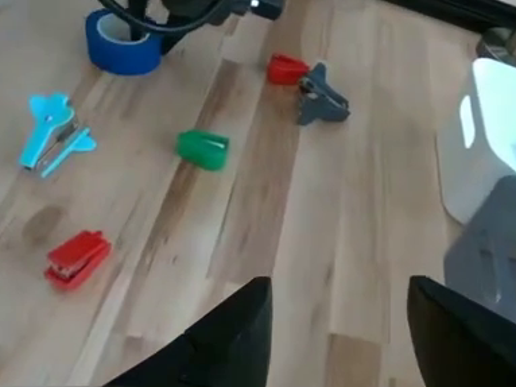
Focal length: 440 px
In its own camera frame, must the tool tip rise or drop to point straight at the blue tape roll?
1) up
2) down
1
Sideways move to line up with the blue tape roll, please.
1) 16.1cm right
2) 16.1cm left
2
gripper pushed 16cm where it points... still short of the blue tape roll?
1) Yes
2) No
1
